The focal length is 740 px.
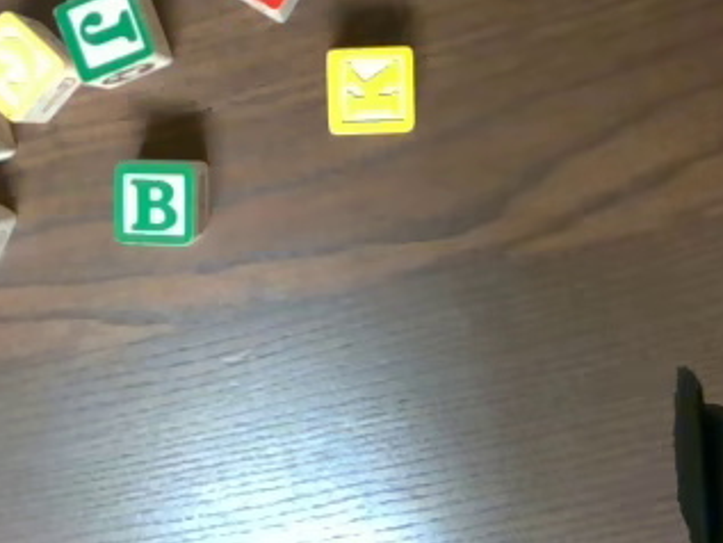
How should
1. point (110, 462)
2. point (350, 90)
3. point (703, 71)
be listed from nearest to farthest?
point (350, 90) → point (703, 71) → point (110, 462)

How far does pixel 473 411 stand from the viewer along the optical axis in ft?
1.037

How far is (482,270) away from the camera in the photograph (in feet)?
1.003

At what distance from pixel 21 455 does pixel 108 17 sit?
0.627 feet

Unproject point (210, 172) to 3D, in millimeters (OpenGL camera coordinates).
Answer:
(-62, 41, -296)

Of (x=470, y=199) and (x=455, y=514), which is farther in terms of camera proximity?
(x=455, y=514)

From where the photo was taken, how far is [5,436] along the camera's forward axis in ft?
1.027

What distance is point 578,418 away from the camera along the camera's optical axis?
0.318 m

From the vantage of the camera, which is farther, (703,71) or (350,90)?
(703,71)

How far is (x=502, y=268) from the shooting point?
12.05 inches

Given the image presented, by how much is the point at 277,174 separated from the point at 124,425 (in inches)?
4.97

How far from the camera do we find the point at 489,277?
0.306 metres

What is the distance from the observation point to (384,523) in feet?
1.062

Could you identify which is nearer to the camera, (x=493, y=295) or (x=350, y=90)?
(x=350, y=90)

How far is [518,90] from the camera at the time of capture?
0.964 feet

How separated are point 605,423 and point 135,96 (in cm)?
23.4

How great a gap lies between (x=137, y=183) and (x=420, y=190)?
111mm

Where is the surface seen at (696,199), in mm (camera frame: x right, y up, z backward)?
(131, 29, -303)

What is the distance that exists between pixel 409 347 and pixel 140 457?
124 mm

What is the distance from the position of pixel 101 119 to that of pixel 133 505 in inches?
6.54

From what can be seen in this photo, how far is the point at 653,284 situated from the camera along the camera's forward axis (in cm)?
30.9

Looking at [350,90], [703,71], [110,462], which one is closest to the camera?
[350,90]

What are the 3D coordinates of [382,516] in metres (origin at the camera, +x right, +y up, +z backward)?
(0.008, -0.103, -0.323)
